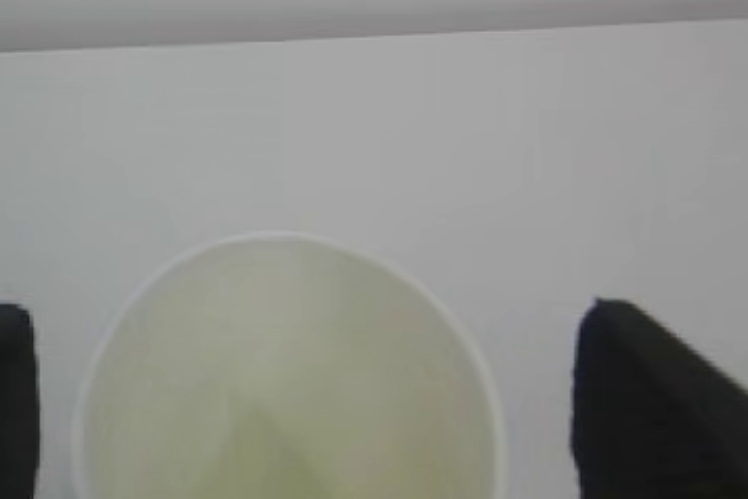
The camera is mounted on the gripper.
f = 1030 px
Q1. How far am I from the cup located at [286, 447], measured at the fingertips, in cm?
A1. 15.7 cm

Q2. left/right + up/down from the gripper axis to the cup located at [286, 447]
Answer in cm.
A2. left: 0.3 cm, down: 10.5 cm

